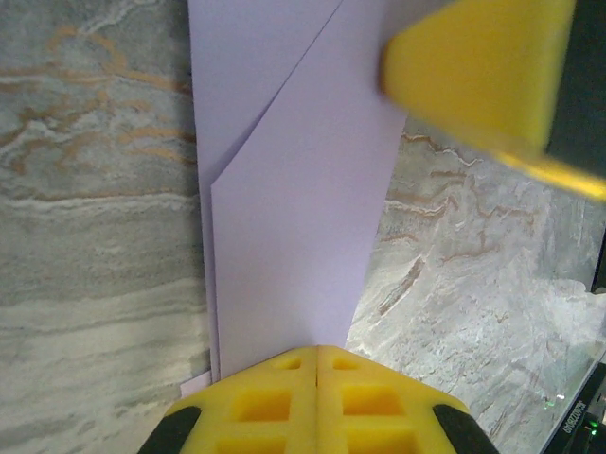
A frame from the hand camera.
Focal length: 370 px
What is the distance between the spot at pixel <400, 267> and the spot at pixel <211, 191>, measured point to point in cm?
6.7
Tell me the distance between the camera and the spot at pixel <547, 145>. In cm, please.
6.7
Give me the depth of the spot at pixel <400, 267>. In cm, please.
11.4
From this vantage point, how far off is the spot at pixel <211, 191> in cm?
6.9
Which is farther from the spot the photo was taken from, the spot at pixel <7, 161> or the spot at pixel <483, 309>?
spot at pixel <483, 309>
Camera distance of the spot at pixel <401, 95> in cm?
8.6
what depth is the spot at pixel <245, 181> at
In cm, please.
7.3
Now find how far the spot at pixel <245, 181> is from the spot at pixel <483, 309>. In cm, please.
13.2
